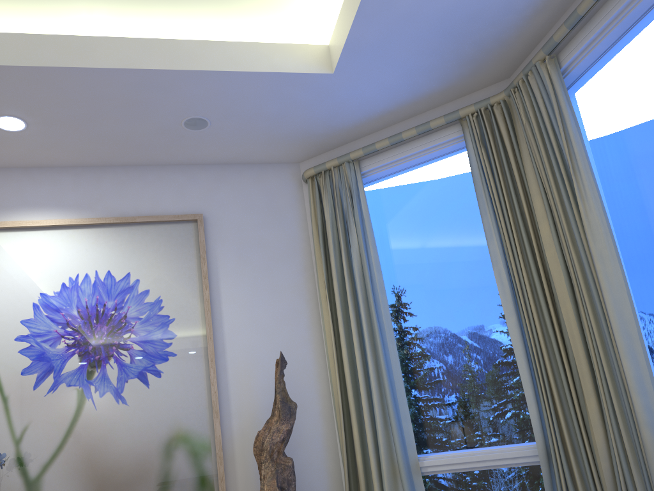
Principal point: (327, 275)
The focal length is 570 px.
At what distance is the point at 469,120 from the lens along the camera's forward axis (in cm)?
273

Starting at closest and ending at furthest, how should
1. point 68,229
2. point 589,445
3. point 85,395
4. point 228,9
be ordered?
point 589,445, point 228,9, point 85,395, point 68,229

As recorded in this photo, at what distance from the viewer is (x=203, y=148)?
2978 millimetres

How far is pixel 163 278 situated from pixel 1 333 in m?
0.77

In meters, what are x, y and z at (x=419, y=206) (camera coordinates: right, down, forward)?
(0.48, -0.36, 2.94)

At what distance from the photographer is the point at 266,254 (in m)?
3.07

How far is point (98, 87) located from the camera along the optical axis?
93.8 inches

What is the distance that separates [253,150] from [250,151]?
2cm

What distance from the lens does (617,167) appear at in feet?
7.25

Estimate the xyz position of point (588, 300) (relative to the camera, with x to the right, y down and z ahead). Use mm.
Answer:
(1036, 96, 2241)

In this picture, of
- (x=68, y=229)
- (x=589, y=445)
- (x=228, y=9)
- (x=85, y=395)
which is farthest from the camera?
(x=68, y=229)

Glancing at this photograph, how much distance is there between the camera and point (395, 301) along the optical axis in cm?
292

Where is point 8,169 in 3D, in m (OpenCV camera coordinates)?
(-1.63, -0.55, 2.90)

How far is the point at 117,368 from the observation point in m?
2.73

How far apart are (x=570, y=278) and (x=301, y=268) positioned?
4.50 ft

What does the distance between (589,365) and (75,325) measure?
7.61 ft

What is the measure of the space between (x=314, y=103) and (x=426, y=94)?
0.56 m

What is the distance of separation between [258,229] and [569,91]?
1.66 meters

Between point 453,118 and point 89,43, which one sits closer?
point 89,43

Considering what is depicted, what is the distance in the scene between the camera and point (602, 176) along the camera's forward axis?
7.52ft

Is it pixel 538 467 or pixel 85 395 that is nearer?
pixel 538 467

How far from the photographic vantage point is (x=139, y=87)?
2415mm
